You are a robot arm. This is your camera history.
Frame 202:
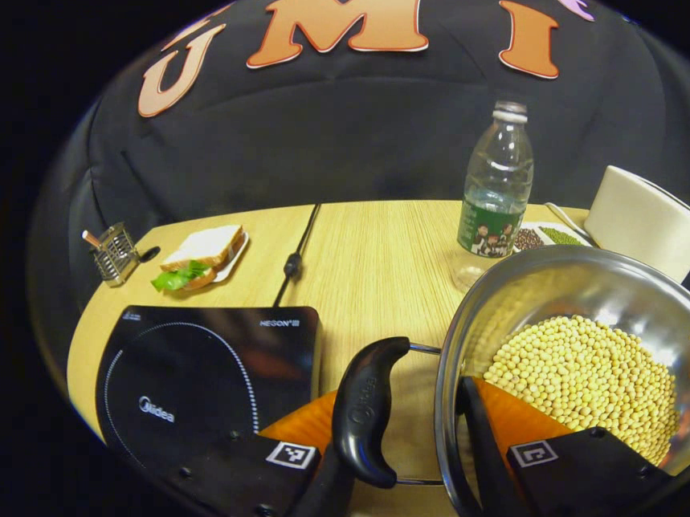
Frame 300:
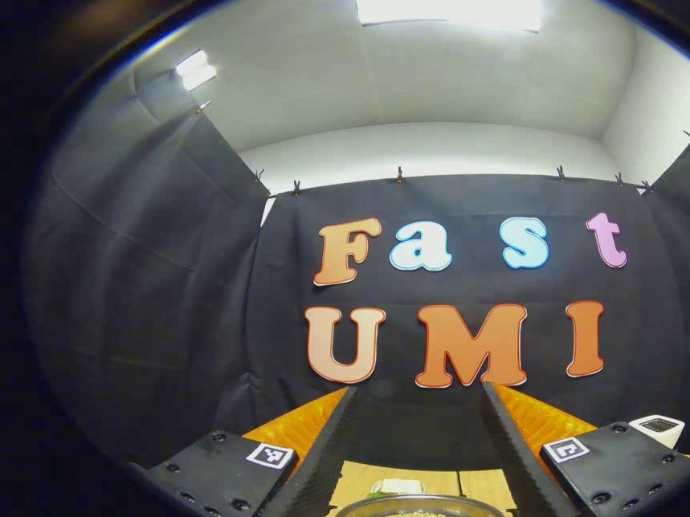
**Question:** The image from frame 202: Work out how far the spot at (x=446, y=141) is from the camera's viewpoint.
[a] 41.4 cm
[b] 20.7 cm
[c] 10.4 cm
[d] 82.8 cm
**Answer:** a

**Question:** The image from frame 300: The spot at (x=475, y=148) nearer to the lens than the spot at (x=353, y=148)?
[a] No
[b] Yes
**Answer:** b

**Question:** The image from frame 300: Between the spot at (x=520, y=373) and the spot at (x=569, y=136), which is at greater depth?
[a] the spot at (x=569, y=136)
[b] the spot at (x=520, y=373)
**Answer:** a

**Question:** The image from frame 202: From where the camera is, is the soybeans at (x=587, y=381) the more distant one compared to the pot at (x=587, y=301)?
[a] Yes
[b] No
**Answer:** b

